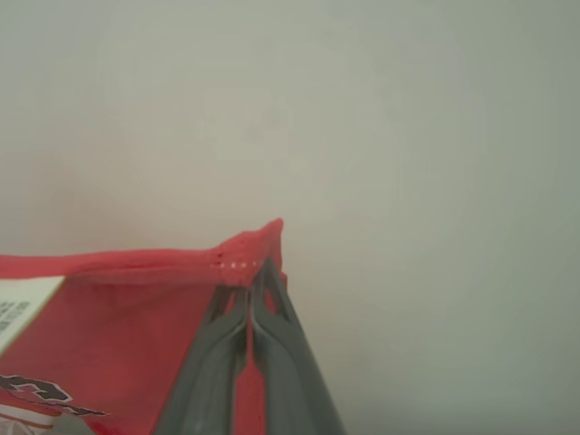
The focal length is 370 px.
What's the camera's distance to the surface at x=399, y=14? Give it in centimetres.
28.0 cm
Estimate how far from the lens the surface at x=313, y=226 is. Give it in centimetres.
34.1 cm
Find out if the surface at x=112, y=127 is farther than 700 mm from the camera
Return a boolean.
false
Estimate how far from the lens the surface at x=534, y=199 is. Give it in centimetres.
30.3 cm
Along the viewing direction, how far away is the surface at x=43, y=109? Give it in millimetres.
348 mm
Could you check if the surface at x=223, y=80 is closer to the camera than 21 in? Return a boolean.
true
